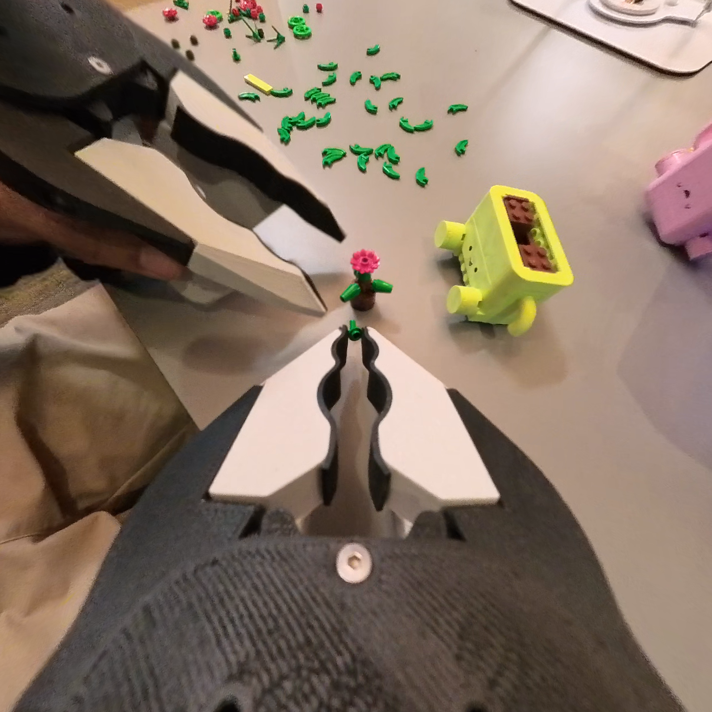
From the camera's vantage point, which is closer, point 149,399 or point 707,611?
point 707,611

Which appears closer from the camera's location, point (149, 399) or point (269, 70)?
point (149, 399)

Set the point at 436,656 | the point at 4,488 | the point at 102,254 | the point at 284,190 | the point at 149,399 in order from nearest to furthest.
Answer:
1. the point at 436,656
2. the point at 102,254
3. the point at 284,190
4. the point at 4,488
5. the point at 149,399

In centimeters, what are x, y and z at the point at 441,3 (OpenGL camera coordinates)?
(9.8, 40.5, -34.3)

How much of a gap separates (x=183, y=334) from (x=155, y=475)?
0.563 ft

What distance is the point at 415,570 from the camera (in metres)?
0.049

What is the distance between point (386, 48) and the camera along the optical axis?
303 mm

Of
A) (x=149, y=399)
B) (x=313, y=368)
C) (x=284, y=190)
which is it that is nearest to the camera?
(x=313, y=368)

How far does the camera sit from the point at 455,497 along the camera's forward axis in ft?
0.209

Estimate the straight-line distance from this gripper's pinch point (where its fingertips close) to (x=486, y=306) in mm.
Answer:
74

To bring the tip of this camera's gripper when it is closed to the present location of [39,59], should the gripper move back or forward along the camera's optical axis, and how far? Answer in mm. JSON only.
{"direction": "back", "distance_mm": 60}

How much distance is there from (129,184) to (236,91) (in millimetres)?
250

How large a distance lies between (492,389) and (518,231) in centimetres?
8.9

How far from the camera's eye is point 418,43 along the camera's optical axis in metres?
0.309

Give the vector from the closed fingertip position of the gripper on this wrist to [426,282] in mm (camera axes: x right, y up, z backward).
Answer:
(46, 34, -41)

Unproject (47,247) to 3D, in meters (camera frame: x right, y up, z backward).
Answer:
(-0.158, 0.055, -0.153)

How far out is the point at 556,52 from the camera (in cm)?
30.5

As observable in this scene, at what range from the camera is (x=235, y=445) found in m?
0.075

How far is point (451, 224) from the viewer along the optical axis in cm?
17.9

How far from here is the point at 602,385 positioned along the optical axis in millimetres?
167

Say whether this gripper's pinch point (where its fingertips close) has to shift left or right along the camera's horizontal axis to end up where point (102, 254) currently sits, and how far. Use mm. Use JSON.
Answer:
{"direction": "left", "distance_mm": 107}

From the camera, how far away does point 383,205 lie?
0.219 m

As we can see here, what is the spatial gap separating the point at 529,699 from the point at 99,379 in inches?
11.85

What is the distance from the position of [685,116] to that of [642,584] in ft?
1.249

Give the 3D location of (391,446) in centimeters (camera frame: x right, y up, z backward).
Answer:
(0.9, -2.3, -7.5)

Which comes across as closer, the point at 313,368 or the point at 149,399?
the point at 313,368

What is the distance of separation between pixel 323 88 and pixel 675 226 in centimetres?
29.8
